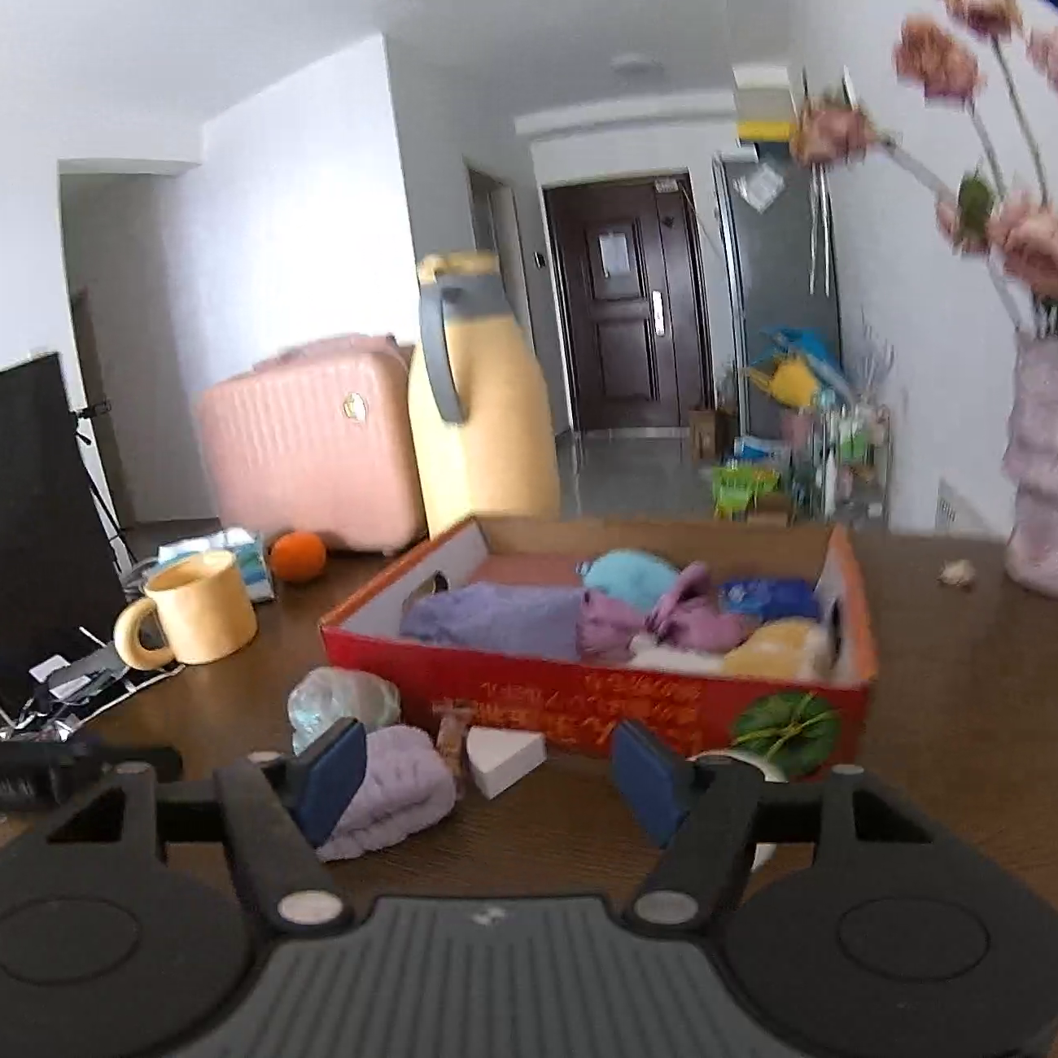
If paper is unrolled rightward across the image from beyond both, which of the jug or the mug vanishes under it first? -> The mug
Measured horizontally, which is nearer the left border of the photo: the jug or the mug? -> The mug
